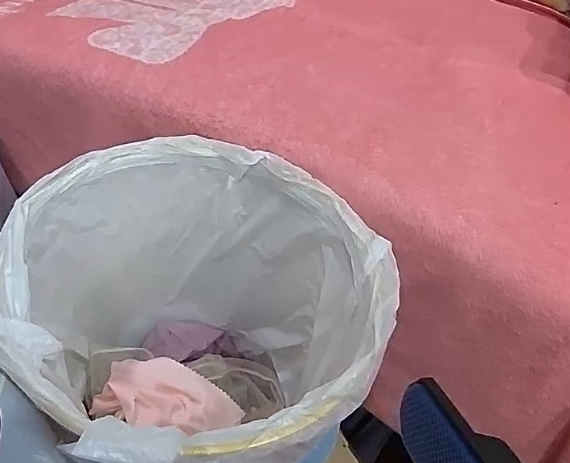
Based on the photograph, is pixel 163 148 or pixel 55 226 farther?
pixel 163 148

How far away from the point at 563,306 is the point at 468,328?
0.073 m

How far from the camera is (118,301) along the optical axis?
440mm

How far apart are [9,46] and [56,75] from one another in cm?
9.6

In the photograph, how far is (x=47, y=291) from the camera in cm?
33.4

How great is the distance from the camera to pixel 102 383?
0.384 m

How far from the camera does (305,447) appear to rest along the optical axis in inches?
9.35

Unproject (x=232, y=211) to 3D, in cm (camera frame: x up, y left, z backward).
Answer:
(1.7, 4.2, -40.5)

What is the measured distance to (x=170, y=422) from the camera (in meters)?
0.357

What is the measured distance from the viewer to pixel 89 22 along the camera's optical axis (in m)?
0.484

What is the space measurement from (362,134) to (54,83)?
0.302 m

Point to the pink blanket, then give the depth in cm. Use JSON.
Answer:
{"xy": [319, 99], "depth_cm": 41.7}

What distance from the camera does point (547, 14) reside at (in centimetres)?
74.7

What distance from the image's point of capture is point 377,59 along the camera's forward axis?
49.4cm

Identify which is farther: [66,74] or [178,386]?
[66,74]

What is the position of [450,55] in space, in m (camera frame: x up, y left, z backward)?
(0.201, -0.197, -0.531)

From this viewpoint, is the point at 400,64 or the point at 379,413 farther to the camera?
the point at 400,64

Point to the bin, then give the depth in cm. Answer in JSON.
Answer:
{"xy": [189, 308], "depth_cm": 47.9}

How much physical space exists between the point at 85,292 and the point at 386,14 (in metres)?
0.502
